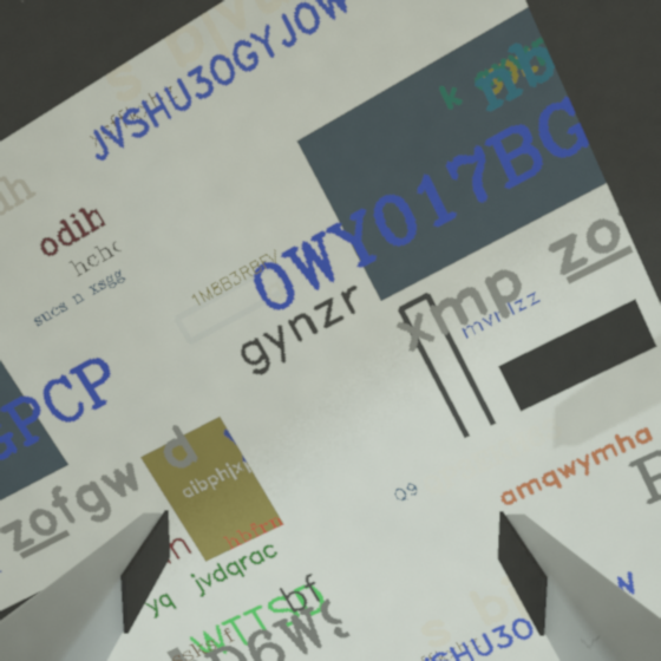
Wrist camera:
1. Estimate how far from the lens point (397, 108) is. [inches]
It's roughly 5.0 inches from the lens.
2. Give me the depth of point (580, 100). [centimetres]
It's about 12.6 centimetres away.
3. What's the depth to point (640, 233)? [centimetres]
It's roughly 13.1 centimetres from the lens.
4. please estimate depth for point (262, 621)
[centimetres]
It's roughly 15.5 centimetres from the lens.
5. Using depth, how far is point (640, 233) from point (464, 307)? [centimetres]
Straight line: 4.6 centimetres.
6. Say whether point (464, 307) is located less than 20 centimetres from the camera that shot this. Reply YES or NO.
YES.
